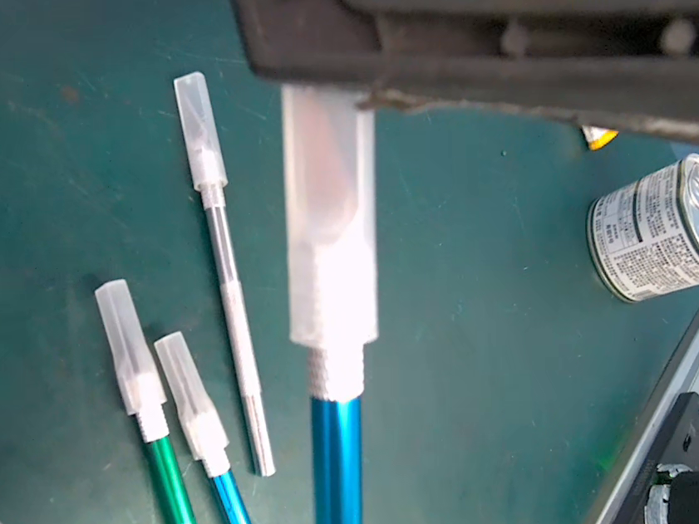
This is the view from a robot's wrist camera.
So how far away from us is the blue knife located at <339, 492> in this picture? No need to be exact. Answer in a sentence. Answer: From the viewpoint of this photo, the blue knife located at <339, 492> is 8 cm away.
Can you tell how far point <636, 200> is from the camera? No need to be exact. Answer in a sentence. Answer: Point <636, 200> sits 34 cm from the camera.
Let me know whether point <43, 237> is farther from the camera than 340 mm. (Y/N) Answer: N
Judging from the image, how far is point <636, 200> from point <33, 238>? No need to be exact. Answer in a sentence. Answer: Going straight from point <636, 200> to point <33, 238> covers 32 cm.
